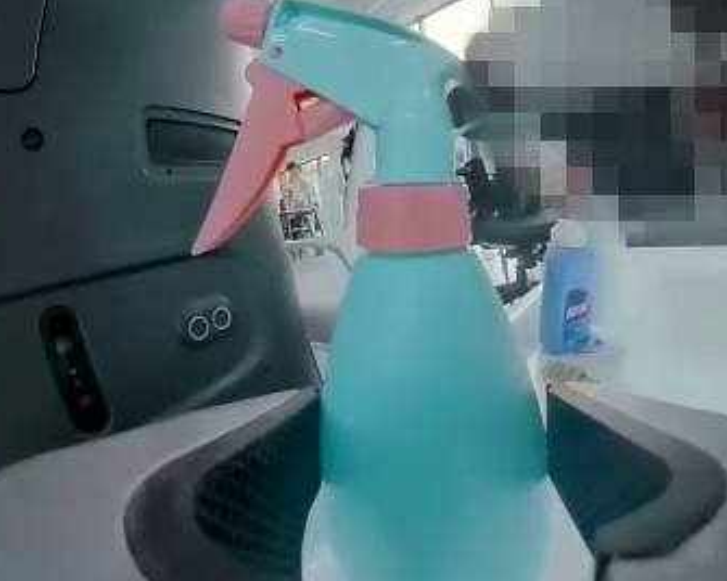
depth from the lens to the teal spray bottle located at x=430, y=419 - 3 inches
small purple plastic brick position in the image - not in this picture
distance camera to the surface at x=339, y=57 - 3 inches
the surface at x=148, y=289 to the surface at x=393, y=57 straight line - 10 inches
